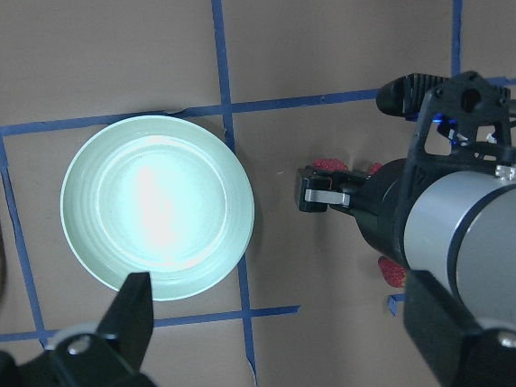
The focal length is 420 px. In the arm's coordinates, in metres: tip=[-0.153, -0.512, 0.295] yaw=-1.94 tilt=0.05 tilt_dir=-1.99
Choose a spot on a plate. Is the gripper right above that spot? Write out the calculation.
Plate: pixel (156, 199)
Where the gripper would land: (249, 158)
Error right in the image ≈ -0.101 m
Error up in the image ≈ -0.042 m
Image right, in the arm's axes = (cos(yaw), sin(yaw)) = (cos(-1.94), sin(-1.94)) = (-0.361, -0.933)
Image up, in the arm's axes = (-sin(yaw), cos(yaw)) = (0.933, -0.361)
Move = error right × image right + error up × image up = -0.101 × (-0.361, -0.933) + (-0.042) × (0.933, -0.361) = (-0.003, 0.109) m
New position = tip + move = (-0.153, -0.512) + (-0.003, 0.109) = (-0.156, -0.403) m
Distance to move = √((-0.003)² + 0.109²) = 0.109 m
Lined up (within 0.02 m)? 0.109 ≥ 0.02, so no
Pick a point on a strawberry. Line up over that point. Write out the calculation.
Strawberry: pixel (393, 273)
Where the gripper would land: (249, 158)
Error right in the image ≈ 0.156 m
Error up in the image ≈ -0.128 m
Image right, in the arm's axes = (cos(yaw), sin(yaw)) = (cos(-1.94), sin(-1.94)) = (-0.361, -0.933)
Image up, in the arm's axes = (-sin(yaw), cos(yaw)) = (0.933, -0.361)
Move = error right × image right + error up × image up = 0.156 × (-0.361, -0.933) + (-0.128) × (0.933, -0.361) = (-0.176, -0.099) m
New position = tip + move = (-0.153, -0.512) + (-0.176, -0.099) = (-0.329, -0.611) m
Distance to move = √((-0.176)² + (-0.099)²) = 0.202 m
Already lined up (within 0.02 m)? 0.202 ≥ 0.02, so no
